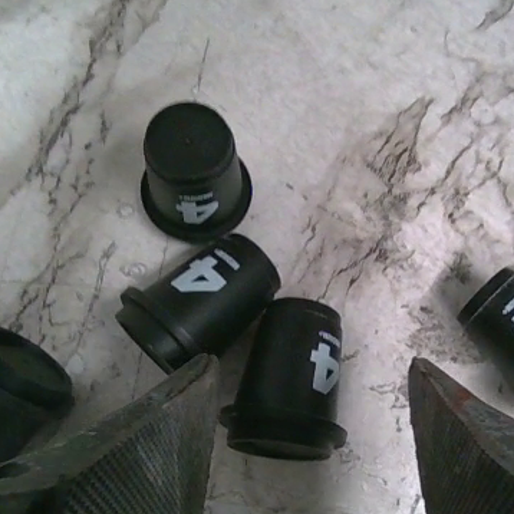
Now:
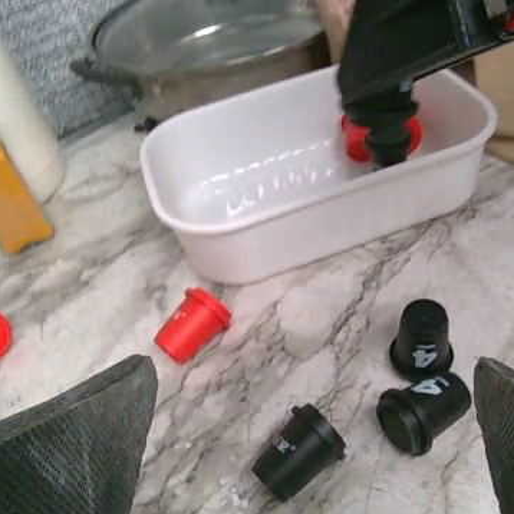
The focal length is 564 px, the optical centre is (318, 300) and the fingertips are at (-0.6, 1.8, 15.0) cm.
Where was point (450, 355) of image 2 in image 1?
[244, 192]
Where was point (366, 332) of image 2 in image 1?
[102, 146]
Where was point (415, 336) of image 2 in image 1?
[175, 184]
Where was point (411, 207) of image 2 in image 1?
out of view
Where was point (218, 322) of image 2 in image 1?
out of view
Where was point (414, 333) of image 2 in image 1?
[171, 180]
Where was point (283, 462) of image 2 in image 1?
out of view
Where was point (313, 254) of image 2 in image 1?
out of view
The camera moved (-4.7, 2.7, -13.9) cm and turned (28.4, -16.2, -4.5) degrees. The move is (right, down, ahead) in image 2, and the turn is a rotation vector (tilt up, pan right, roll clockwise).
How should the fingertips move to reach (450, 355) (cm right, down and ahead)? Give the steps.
Same point in image 1: (244, 192)
Lens distortion: small
Without the rotation = (244, 192) rotated by (-28.4, 16.2, 4.5) degrees = (405, 481)
Parallax in y = 481 - 355 = 126 px
Pixels from centre = 481 - 300 = 181 px
Depth = (focal length × move down - pixels from centre × move ahead) / parallax = (564 × 2.7 - 181 × (-13.9)) / 126 = (1522.8 - (-2515.9)) / 126 = 4038.7 / 126 = 32.1 cm
Right of the camera = (x - centre x) × depth / focal length = (450 - 318) × 32.1 / 564 = 7.5 cm
Down from the camera = (y - centre y) × depth / focal length = (355 - 300) × 32.1 / 564 = 3.1 cm
Offset = (right, down, depth) - fingertips = (7.5, 3.1, 32.1) - (-0.6, 1.8, 15.0) = (8.1, 1.3, 17.1) cm
Would the fingertips close on that exact spot? no
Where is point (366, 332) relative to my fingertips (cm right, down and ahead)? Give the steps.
Same point in image 1: (102, 146)
Lens distortion: small
Without the rotation = (102, 146) rotated by (-28.4, 16.2, 4.5) degrees = (276, 424)
Parallax in y = 424 - 332 = 92 px
Pixels from centre = 424 - 300 = 124 px
Depth = (focal length × move down - pixels from centre × move ahead) / parallax = (564 × 2.7 - 124 × (-13.9)) / 92 = (1522.8 - (-1723.6)) / 92 = 3246.4 / 92 = 35.3 cm
Right of the camera = (x - centre x) × depth / focal length = (366 - 318) × 35.3 / 564 = 3.0 cm
Down from the camera = (y - centre y) × depth / focal length = (332 - 300) × 35.3 / 564 = 2.0 cm
Offset = (right, down, depth) - fingertips = (3.0, 2.0, 35.3) - (-0.6, 1.8, 15.0) = (3.6, 0.2, 20.3) cm
Would the fingertips close on that exact spot? no
